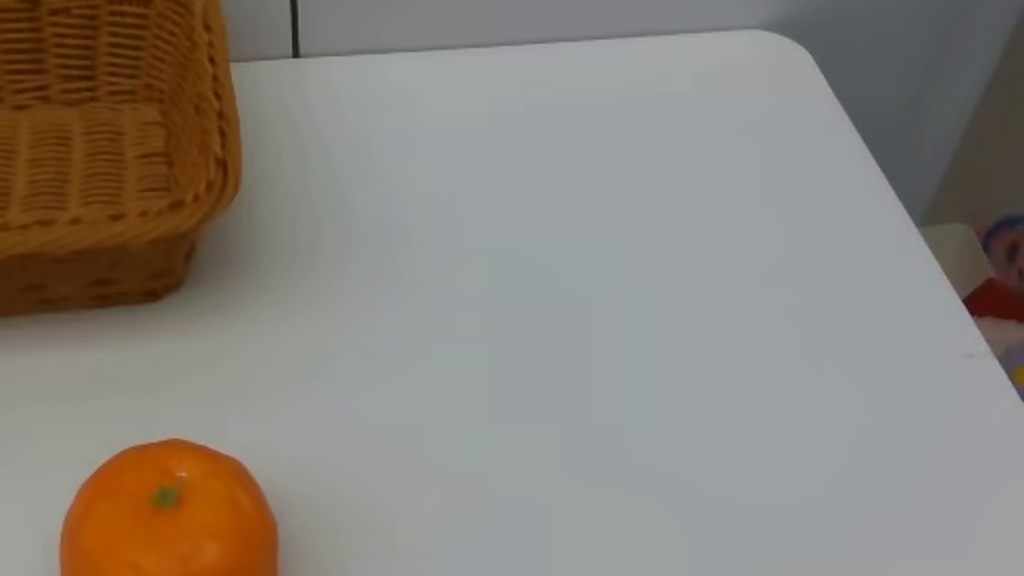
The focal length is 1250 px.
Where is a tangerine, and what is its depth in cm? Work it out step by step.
Position in the image: (169, 549)
Opposite edges: (59, 552), (278, 552)
Size in pixels = 278 - 59 = 219 px
Actual size ~ 7.0 cm
Distance = focal length * actual size / size in pixels = 1250 * 7.0 / 219 = 40.0 cm
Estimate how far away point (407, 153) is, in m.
0.599
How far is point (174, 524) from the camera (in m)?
0.393
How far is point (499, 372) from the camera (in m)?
0.503
